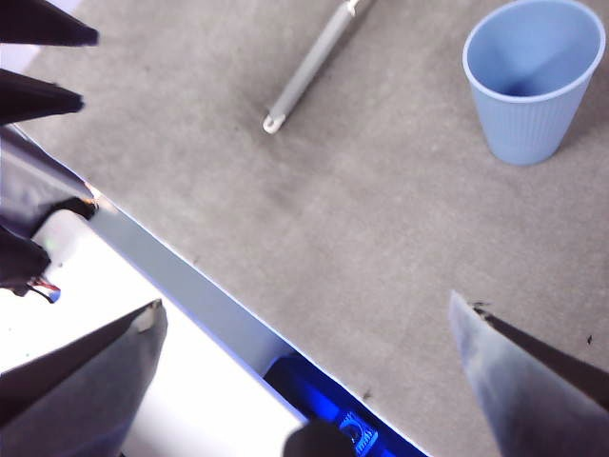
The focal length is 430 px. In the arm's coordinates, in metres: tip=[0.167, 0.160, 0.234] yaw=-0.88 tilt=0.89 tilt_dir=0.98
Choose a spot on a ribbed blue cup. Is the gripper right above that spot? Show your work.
Ribbed blue cup: at (534, 54)
Going straight down, the gripper lands at: (408, 390)
Error right in the picture ≈ 0.122 m
Error up in the picture ≈ 0.213 m
Picture right, in the arm's axes = (cos(yaw), sin(yaw)) = (cos(-0.88), sin(-0.88)) = (0.637, -0.771)
Picture up, in the arm's axes = (-sin(yaw), cos(yaw)) = (0.771, 0.637)
Move = error right × picture right + error up × picture up = 0.122 × (0.637, -0.771) + 0.213 × (0.771, 0.637) = (0.242, 0.042) m
New position = tip + move = (0.167, 0.160) + (0.242, 0.042) = (0.409, 0.202) m
Length of the move = √(0.242² + 0.042²) = 0.246 m
Lined up (within 0.02 m)? 0.246 ≥ 0.02, so no
